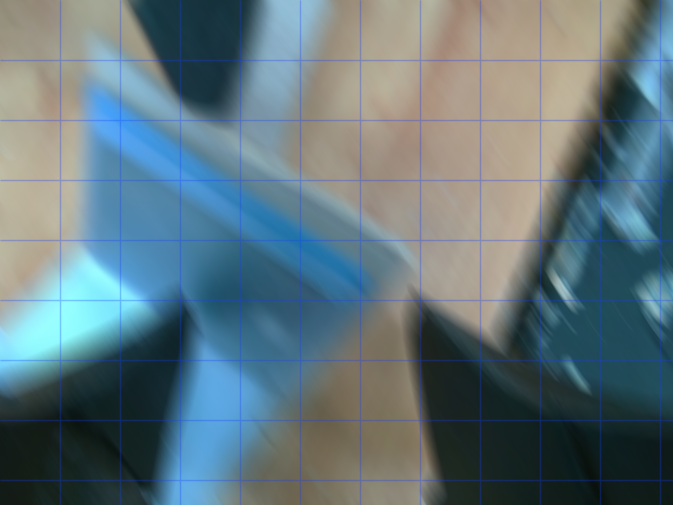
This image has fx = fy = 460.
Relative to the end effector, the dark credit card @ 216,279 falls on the left.
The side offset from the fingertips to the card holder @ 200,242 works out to 1.2 in to the left.
